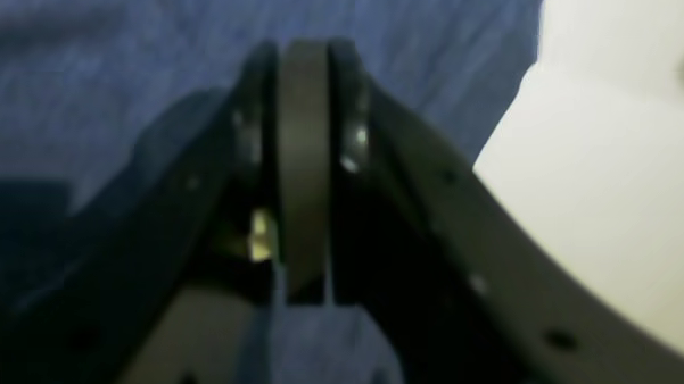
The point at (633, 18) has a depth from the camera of 0.215 m.
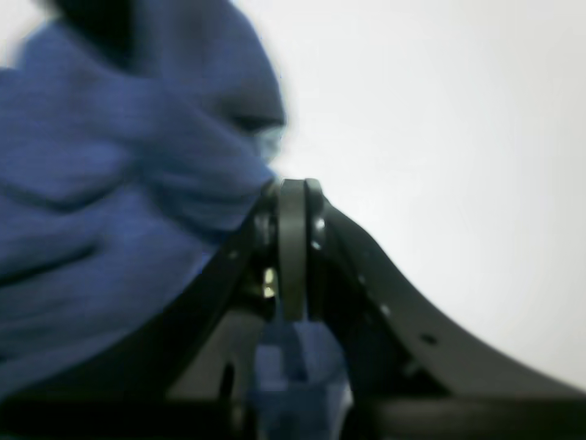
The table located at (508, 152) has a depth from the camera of 0.220 m.
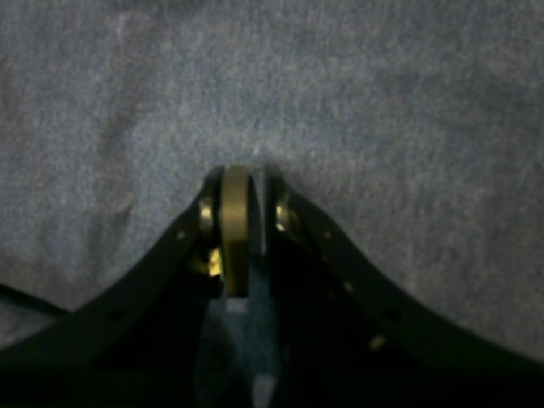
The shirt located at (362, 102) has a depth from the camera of 0.131 m.
